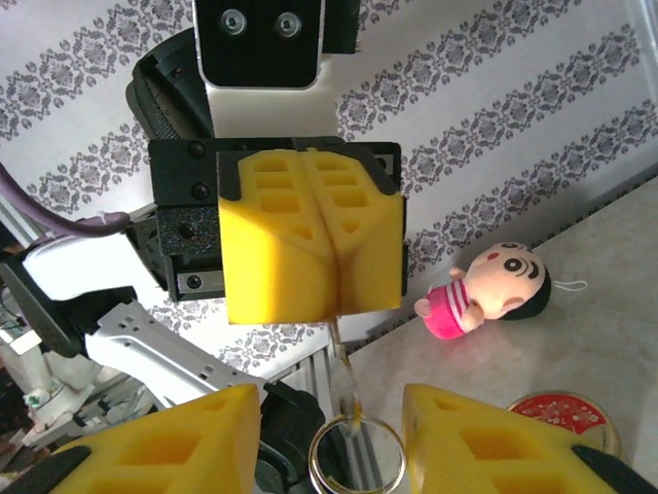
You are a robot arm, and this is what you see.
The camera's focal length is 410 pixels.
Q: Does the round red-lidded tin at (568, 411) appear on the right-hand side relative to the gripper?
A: Yes
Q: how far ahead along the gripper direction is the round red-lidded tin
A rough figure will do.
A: 192 mm
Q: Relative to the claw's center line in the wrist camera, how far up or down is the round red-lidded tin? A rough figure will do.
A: 213 mm down
